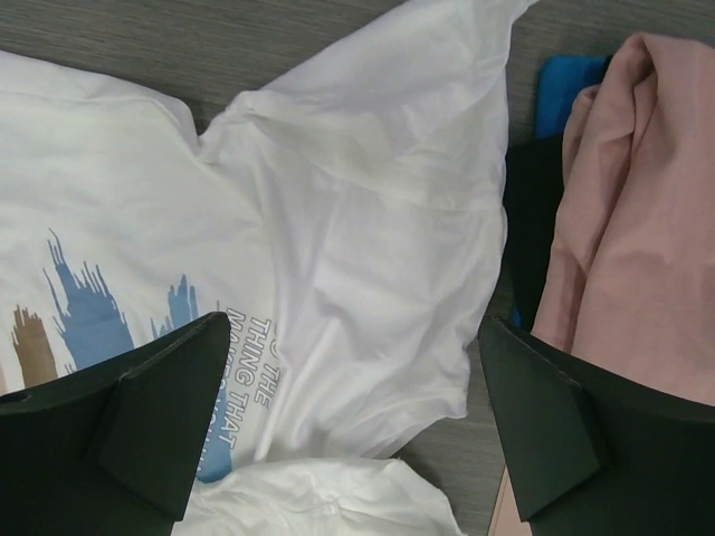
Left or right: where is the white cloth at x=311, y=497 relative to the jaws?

Left.

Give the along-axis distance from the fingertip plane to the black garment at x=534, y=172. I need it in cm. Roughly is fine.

12 centimeters.

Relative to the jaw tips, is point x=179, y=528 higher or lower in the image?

Lower.

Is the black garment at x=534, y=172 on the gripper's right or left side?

Right.

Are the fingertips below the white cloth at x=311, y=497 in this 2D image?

No.

